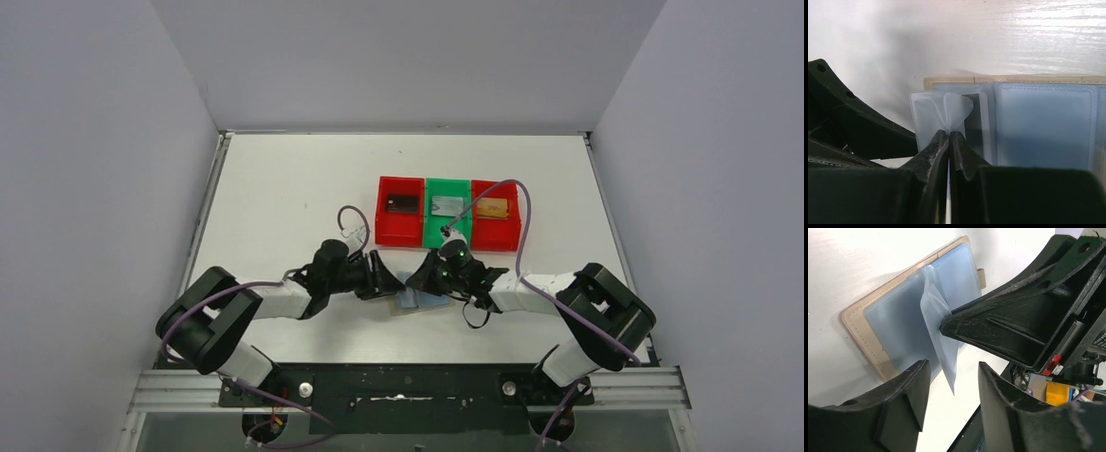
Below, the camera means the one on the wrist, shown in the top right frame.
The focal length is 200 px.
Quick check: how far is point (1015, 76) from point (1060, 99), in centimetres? 3.3 cm.
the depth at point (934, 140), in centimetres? 11.7 cm.
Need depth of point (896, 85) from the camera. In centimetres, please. 23.7 cm.
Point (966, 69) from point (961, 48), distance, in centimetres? 1.7 cm.
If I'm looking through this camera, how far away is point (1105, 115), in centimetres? 10.9 cm.
